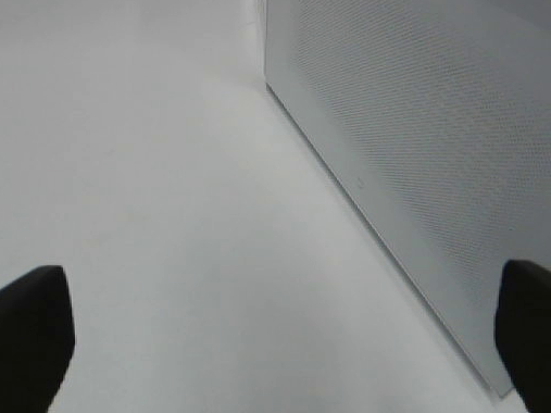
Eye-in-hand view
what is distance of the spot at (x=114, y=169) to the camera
18.2 in
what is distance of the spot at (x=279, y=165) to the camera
18.4 in
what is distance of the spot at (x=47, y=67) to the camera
21.3 in
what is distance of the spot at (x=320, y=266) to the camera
16.0 in
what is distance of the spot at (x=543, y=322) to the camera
4.1 in
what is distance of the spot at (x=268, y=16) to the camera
18.4 in
